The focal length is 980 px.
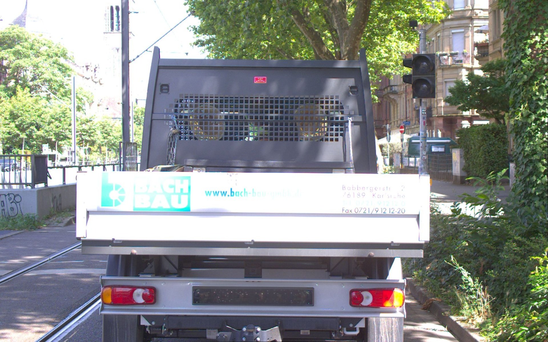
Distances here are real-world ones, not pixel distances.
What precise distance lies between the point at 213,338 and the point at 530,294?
2932 mm

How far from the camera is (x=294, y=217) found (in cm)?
574

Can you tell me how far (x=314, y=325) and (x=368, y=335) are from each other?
0.57 m

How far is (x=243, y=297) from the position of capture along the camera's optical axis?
616 cm

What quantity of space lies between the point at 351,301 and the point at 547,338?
167 cm

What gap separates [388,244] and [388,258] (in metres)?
0.09

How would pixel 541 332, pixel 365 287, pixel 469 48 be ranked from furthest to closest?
pixel 469 48 → pixel 541 332 → pixel 365 287

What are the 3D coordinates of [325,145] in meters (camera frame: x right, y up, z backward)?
(0.44, 0.18, -8.11)

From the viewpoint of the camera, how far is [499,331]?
790cm

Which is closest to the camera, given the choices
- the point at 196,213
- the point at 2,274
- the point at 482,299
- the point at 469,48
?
the point at 196,213

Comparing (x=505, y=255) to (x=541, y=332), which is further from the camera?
(x=505, y=255)

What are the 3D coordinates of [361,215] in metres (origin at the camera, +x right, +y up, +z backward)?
(0.52, -0.28, -5.71)

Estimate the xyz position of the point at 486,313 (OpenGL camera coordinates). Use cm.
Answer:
(181, -123, -828)

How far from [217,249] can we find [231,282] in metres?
1.17

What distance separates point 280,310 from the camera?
6.21m

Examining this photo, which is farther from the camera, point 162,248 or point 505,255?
point 505,255

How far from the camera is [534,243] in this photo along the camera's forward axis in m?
8.87

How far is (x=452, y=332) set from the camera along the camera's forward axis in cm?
848

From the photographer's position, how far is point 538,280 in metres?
8.30

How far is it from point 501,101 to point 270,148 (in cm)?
3562

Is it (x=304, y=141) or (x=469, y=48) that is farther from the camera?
(x=469, y=48)

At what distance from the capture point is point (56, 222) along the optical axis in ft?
67.6

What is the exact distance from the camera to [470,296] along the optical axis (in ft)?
30.1
